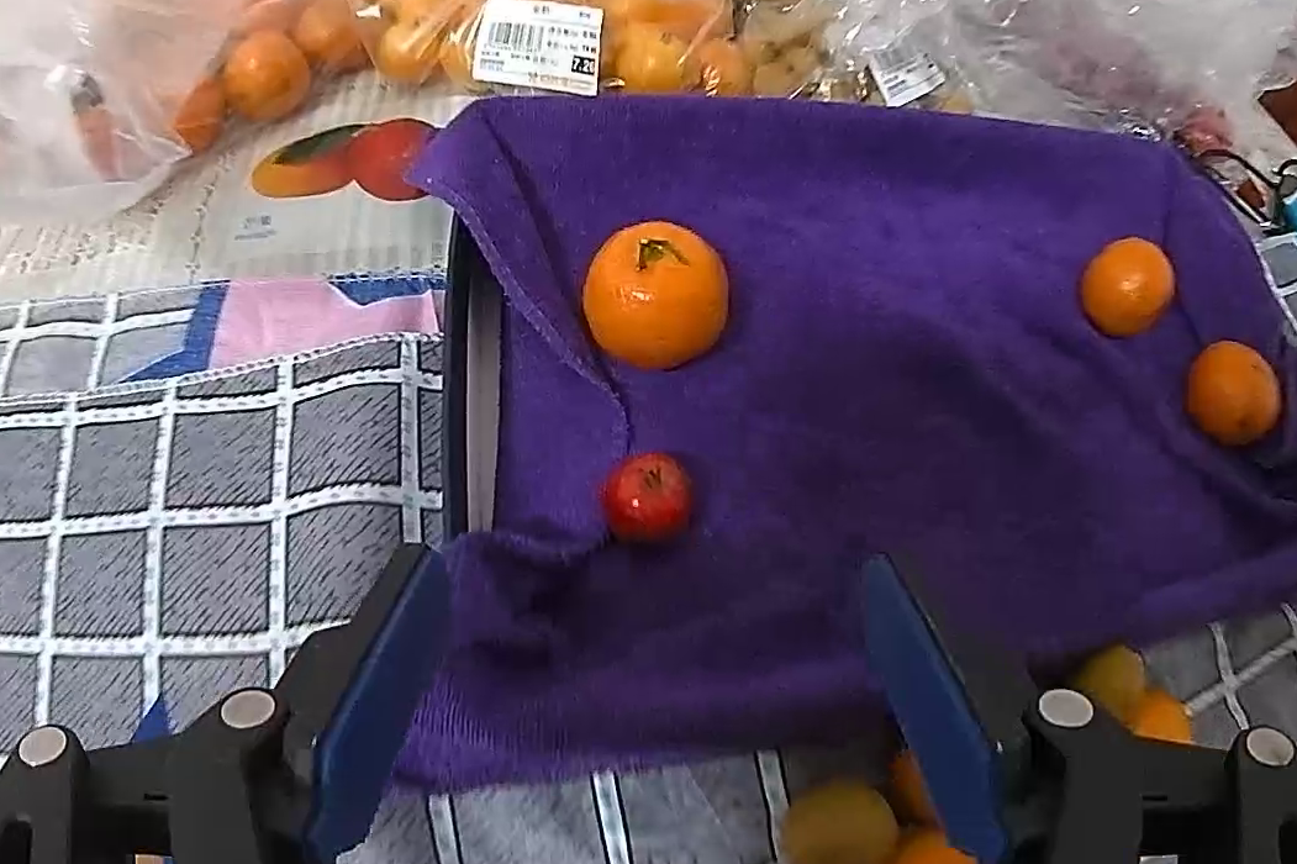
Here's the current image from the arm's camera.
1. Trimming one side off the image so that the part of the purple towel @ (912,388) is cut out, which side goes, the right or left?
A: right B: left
A
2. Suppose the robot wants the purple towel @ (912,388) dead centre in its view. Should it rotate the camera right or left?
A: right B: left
A
